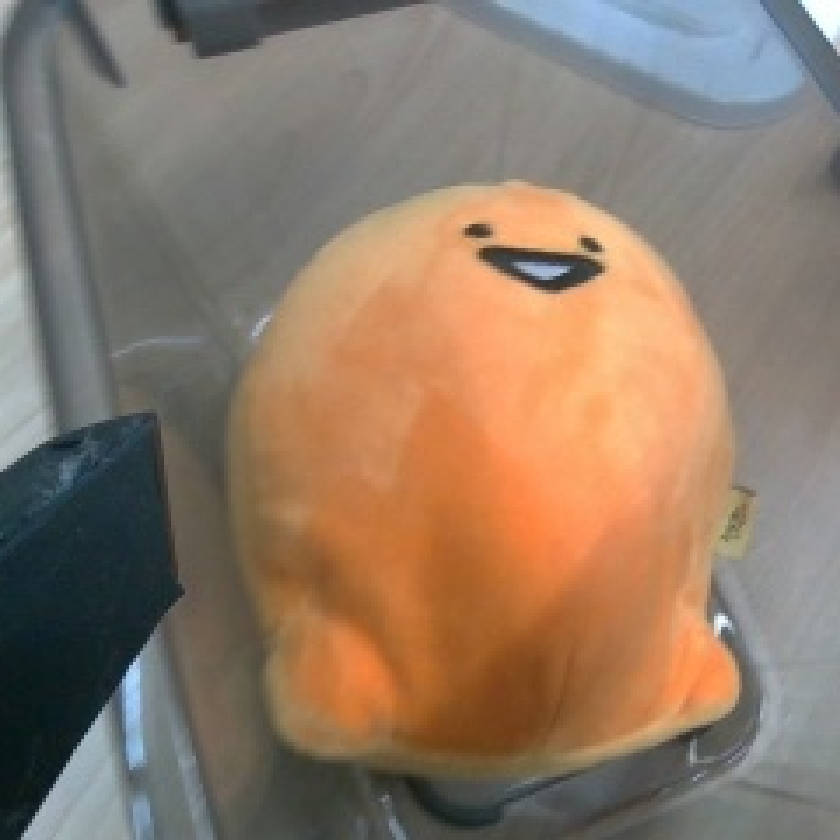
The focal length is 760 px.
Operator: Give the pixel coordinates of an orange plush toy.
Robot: column 495, row 474
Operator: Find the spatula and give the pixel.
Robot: There isn't a spatula in this view.
